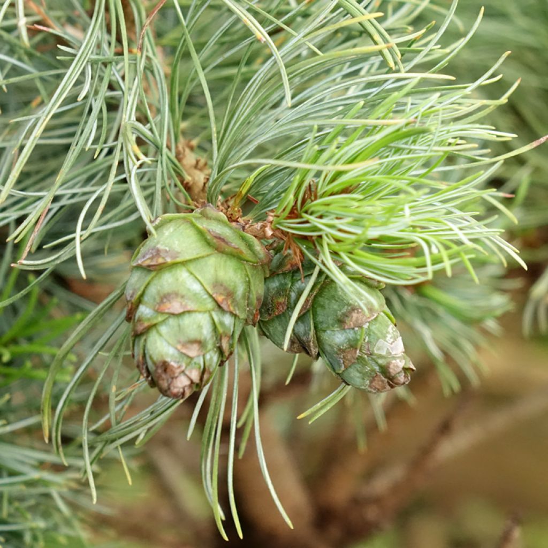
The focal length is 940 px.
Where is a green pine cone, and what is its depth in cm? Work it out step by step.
Position in the image: (192, 298)
Endpoints: (163, 393), (219, 212)
Span in pixels = sqrt((219 - 163)^2 + (393 - 212)^2) = 189 px
True span ≈ 5.2 cm
Depth = focal length * true span / span in pixels = 940 * 5.2 / 189 = 25.9 cm
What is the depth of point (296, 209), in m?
0.28
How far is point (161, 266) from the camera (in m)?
0.26
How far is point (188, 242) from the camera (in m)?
0.26
